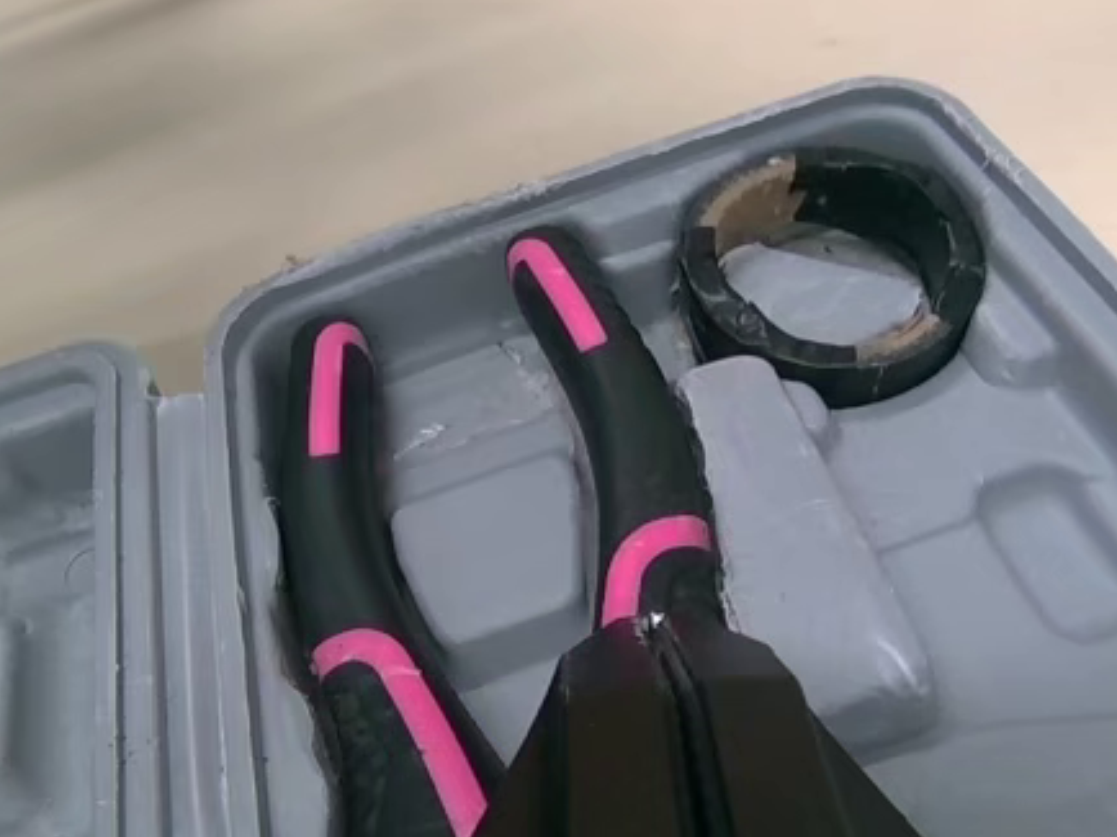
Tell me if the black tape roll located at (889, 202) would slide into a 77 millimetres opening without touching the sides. Yes.
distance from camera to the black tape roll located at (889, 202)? 152 millimetres.
